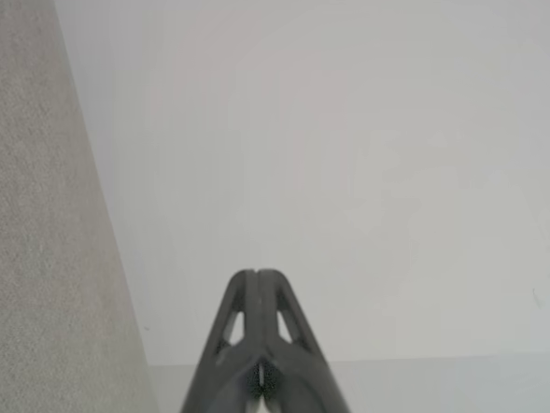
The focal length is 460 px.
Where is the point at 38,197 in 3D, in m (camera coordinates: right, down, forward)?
(-0.140, -0.006, 0.264)

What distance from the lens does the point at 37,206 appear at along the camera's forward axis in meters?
0.263

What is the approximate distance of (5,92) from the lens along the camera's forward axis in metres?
0.236

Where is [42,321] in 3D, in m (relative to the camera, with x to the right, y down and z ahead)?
(-0.137, 0.068, 0.262)

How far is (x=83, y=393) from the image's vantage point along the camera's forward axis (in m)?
0.312

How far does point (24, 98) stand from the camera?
25.6 cm

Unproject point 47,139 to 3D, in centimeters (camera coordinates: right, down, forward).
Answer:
(-14.2, -4.2, 27.7)

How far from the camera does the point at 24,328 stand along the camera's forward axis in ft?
0.796

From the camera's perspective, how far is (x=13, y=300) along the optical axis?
0.233 meters

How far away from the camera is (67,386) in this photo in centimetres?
28.8

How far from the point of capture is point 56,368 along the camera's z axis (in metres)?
0.276

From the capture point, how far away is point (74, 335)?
11.82 inches
